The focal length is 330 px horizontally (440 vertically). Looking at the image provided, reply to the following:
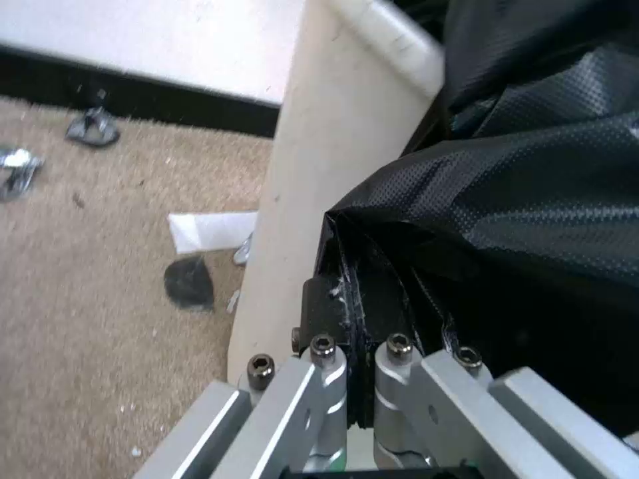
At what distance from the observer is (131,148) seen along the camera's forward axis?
1.459 feet

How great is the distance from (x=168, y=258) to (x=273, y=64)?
12.36 inches

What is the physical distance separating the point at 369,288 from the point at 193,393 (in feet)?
0.776

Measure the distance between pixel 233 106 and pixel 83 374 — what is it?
0.387 meters

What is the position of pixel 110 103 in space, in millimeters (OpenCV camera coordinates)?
(-295, -147, 455)

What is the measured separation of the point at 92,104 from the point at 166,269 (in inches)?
9.22

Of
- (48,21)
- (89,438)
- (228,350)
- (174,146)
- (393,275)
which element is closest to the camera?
(393,275)

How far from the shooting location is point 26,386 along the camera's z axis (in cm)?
24.5

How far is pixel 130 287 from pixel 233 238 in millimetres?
135

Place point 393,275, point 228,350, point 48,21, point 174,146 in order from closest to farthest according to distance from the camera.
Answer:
1. point 393,275
2. point 228,350
3. point 48,21
4. point 174,146

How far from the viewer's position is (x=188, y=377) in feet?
0.985

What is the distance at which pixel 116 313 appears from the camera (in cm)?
30.6

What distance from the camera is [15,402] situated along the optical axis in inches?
9.33

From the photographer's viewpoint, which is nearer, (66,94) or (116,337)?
(116,337)

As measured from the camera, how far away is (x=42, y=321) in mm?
275

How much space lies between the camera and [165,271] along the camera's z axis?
0.356 m

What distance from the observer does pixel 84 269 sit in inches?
12.48

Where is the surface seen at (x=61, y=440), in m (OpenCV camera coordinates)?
(-0.188, 0.108, 0.235)

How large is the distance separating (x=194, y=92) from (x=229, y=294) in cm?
27.4

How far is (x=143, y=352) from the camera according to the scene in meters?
0.296

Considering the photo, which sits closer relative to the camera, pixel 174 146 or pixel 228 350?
pixel 228 350

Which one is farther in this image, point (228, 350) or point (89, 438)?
point (228, 350)

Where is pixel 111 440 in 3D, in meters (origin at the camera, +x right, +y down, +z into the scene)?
(-0.159, 0.114, 0.248)
